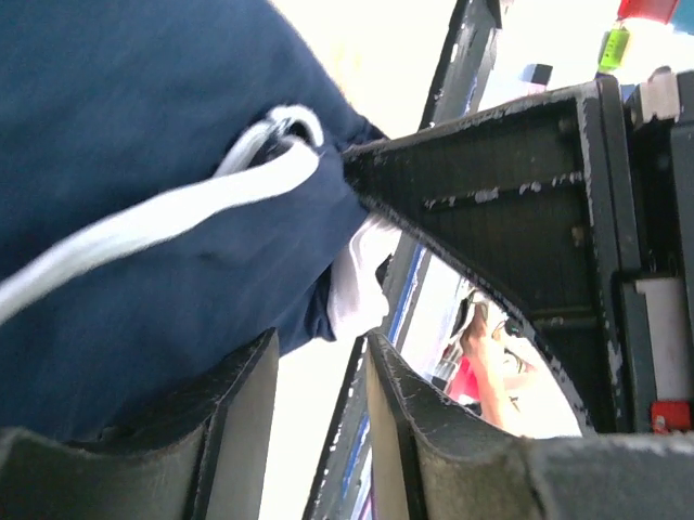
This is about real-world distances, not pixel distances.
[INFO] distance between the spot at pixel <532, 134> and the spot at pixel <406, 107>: 11 cm
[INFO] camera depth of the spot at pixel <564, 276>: 13 cm
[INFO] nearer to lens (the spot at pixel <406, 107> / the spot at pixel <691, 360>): The spot at pixel <691, 360>
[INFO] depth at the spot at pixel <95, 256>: 7 cm
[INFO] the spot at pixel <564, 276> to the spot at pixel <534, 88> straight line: 71 cm
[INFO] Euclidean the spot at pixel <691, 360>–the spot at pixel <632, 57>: 264 cm
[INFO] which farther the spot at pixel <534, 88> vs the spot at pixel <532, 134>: The spot at pixel <534, 88>
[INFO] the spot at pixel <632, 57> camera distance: 221 cm
